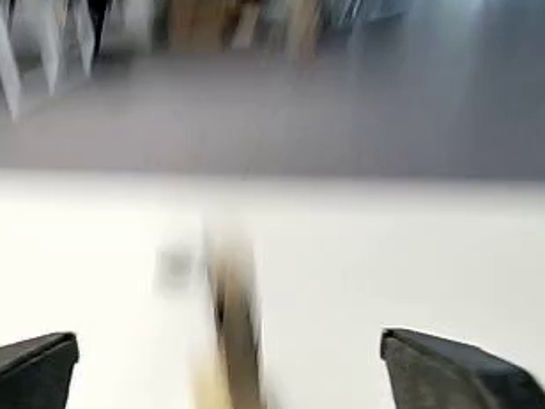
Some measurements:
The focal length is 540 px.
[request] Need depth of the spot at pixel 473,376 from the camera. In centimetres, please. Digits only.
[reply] 7.0
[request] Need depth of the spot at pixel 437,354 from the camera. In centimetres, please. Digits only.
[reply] 7.9
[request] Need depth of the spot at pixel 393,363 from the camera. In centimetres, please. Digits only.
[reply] 9.5
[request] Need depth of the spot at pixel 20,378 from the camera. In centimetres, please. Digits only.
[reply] 7.1
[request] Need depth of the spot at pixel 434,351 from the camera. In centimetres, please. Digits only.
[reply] 8.1
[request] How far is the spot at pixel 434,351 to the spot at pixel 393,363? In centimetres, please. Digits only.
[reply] 1.6
